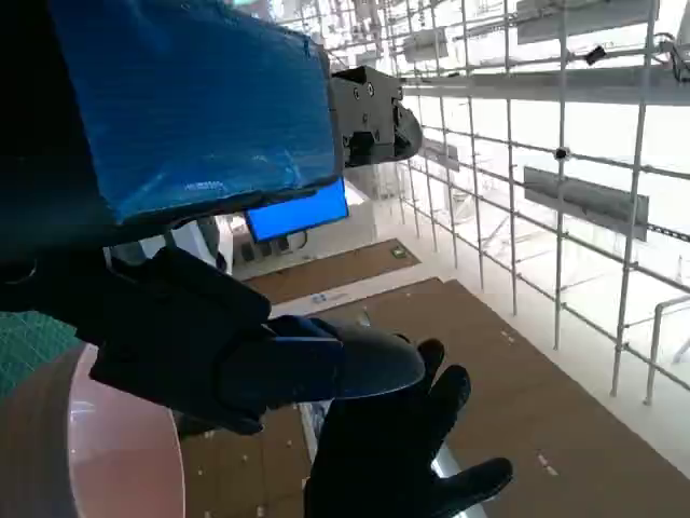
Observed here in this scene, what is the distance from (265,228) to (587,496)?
6.550 feet

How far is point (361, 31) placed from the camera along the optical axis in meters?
4.507

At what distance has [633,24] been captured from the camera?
2.151 meters

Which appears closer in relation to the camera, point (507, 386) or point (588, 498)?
point (588, 498)

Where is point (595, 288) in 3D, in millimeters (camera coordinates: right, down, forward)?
(1813, 194, 3020)

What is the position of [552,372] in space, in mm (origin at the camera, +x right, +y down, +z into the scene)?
(1379, 734, 2775)

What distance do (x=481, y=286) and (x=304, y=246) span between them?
219.8cm

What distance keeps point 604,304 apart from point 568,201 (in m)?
0.776

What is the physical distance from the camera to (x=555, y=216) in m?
3.208

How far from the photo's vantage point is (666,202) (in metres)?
2.344

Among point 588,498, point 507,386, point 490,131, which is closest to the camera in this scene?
point 588,498

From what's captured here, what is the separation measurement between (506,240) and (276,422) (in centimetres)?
255.1

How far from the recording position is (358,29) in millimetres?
4493

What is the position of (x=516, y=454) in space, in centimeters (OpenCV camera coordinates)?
(94.7, 105.6, 229.4)

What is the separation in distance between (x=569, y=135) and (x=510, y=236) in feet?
3.820

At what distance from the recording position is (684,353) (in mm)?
2568

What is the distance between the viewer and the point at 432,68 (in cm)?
414.9

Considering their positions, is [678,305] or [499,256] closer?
[678,305]

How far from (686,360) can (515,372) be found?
0.987m

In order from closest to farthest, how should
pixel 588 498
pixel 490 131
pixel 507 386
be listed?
pixel 588 498
pixel 507 386
pixel 490 131

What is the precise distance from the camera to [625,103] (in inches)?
89.03

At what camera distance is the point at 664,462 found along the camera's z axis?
212.0cm

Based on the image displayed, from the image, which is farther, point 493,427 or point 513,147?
point 513,147
